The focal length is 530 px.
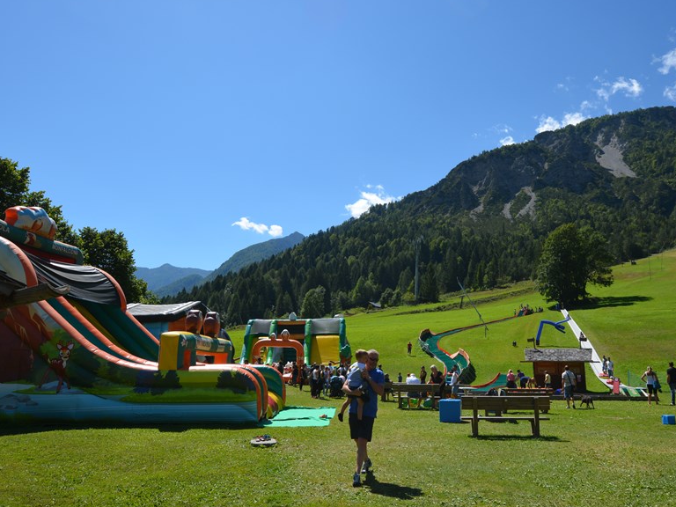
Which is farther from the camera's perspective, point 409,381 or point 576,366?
point 576,366

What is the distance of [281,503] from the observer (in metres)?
5.89

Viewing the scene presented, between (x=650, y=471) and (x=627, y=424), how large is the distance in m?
6.50

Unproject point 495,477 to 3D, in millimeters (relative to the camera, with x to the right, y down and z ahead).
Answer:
(2094, 2979, 6888)

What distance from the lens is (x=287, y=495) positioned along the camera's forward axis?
20.2 feet

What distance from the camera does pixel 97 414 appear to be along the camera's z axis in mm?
12620

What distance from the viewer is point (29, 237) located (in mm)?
15379

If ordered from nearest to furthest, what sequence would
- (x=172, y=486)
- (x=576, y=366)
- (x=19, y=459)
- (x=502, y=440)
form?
(x=172, y=486) → (x=19, y=459) → (x=502, y=440) → (x=576, y=366)

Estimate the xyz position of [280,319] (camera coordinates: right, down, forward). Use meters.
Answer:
(-4.08, 4.83, 38.91)

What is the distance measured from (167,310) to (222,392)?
16717 millimetres

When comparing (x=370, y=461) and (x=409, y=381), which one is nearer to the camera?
(x=370, y=461)

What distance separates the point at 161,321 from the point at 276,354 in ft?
44.4

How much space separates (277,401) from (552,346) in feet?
94.3

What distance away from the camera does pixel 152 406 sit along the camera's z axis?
12547 mm

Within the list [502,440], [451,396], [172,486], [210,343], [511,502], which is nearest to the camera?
[511,502]

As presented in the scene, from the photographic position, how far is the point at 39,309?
13226 millimetres

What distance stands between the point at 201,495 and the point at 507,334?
42.1 metres

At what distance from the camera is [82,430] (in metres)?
11.4

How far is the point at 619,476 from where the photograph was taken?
6.80 meters

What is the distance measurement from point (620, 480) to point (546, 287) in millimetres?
62840

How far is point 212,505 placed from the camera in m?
5.91

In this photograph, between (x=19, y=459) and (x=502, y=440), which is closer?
(x=19, y=459)

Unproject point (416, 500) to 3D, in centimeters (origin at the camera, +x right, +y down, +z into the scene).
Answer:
(89, 277, 588)
